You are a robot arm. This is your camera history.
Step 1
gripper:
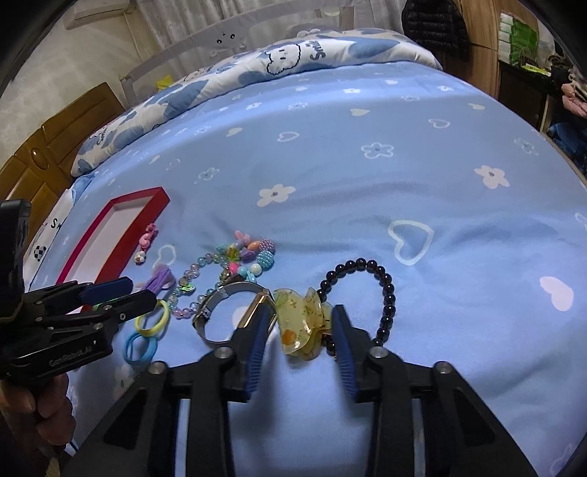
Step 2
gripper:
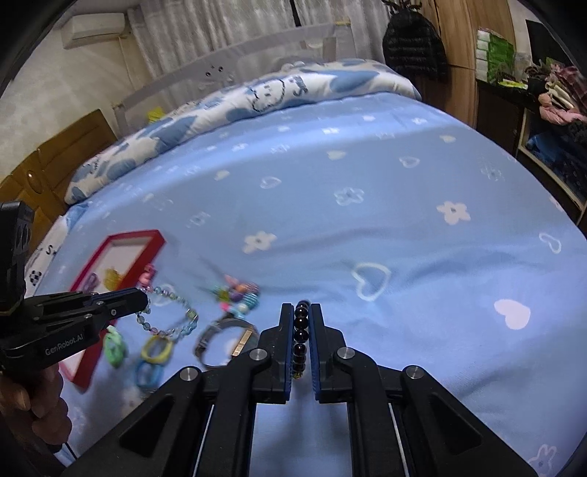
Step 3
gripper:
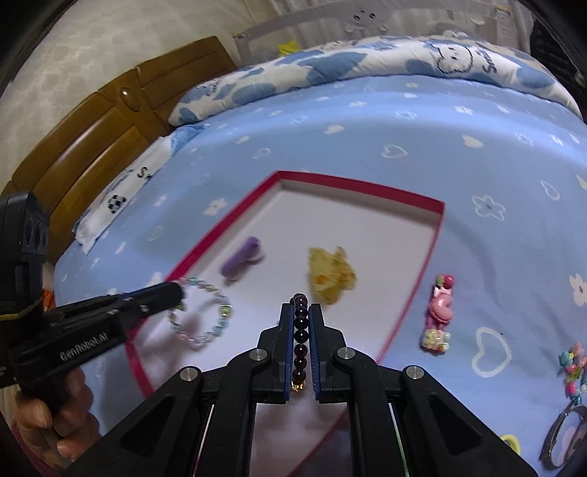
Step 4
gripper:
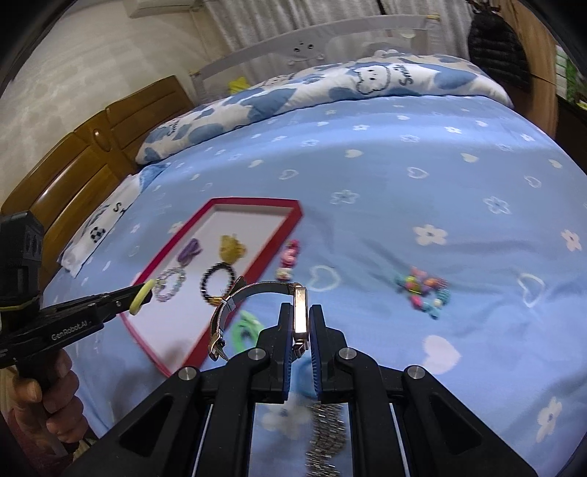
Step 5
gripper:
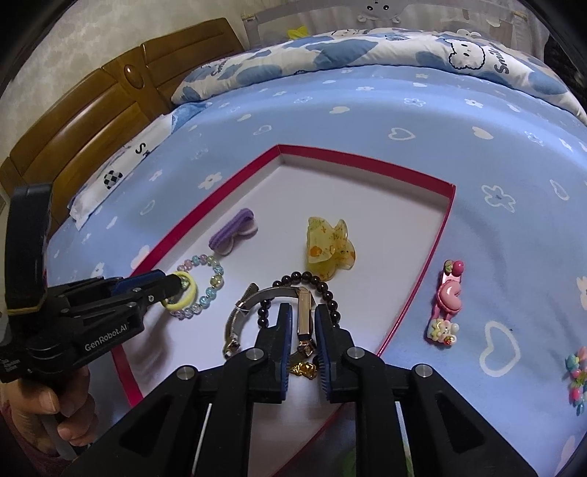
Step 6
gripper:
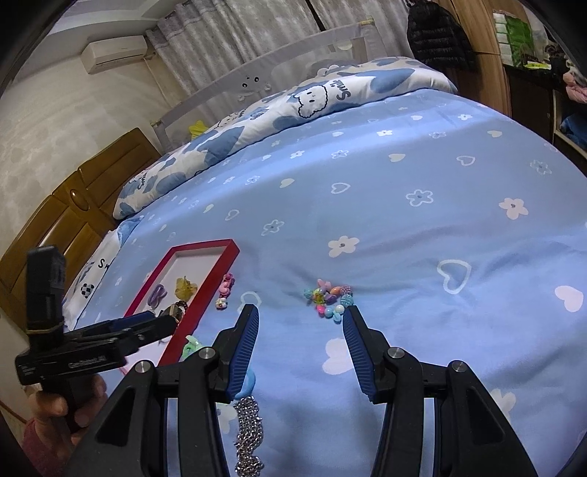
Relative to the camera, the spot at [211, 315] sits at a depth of 29.8 cm.
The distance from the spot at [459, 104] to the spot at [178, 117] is 186.7 cm.
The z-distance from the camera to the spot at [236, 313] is 28.2 cm.
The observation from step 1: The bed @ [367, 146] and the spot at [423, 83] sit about 40.3 cm from each other.
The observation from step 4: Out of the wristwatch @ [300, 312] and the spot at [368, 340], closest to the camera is the wristwatch @ [300, 312].
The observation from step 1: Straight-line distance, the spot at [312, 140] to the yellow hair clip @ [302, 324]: 26.8 cm.
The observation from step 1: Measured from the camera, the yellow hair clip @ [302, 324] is 11.8 cm away.
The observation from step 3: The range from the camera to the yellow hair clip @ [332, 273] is 16.8 cm.
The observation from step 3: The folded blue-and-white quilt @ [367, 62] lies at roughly 55.5 cm from the camera.
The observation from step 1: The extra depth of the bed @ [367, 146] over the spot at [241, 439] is 15.9 cm.
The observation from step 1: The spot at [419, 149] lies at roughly 22.9 cm from the camera.
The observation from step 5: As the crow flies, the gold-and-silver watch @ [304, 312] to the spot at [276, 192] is 15.5 cm.
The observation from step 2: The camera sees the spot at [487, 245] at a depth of 17.9 cm.
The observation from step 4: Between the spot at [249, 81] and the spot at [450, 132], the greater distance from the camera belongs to the spot at [249, 81].
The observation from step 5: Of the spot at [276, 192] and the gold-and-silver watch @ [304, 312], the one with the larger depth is the spot at [276, 192].
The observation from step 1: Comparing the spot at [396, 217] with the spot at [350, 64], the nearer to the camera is the spot at [396, 217].
